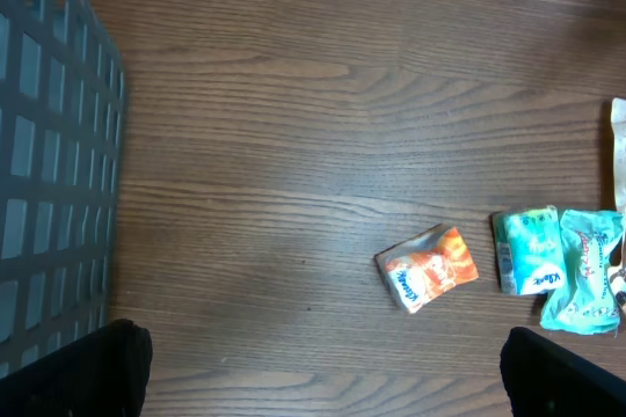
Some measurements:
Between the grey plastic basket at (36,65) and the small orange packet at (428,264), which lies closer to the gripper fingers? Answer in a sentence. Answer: The grey plastic basket — that one's closer.
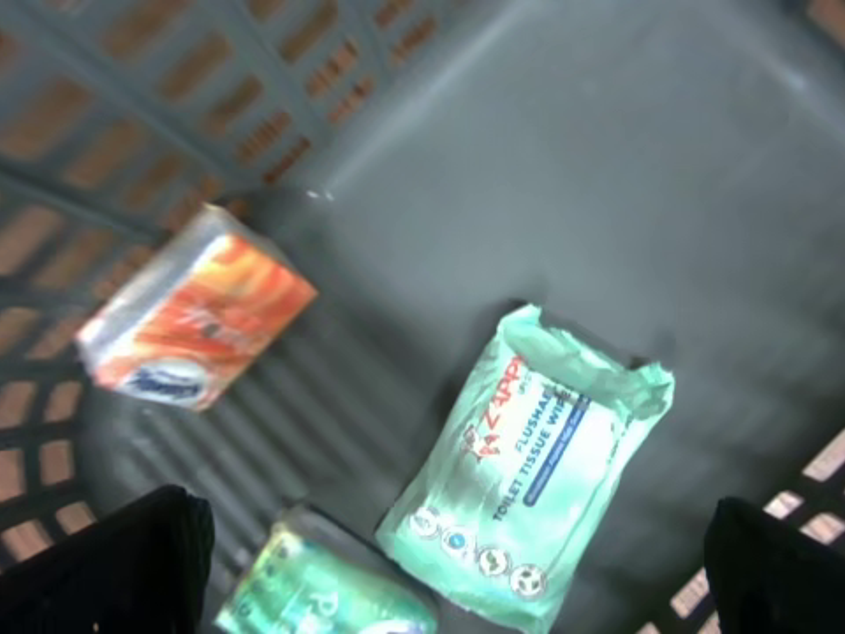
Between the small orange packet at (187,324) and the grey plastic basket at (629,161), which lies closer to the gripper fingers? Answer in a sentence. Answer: The small orange packet — that one's closer.
